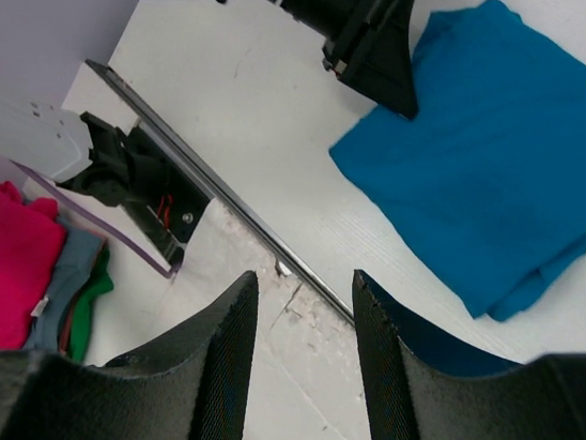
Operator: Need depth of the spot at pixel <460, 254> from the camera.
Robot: It's roughly 0.357 meters from the lens.
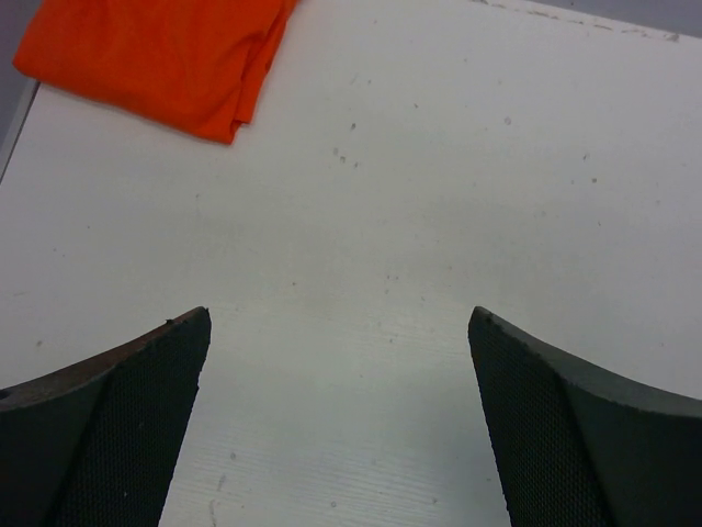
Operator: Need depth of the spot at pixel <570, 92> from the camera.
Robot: It's roughly 0.461 meters from the lens.
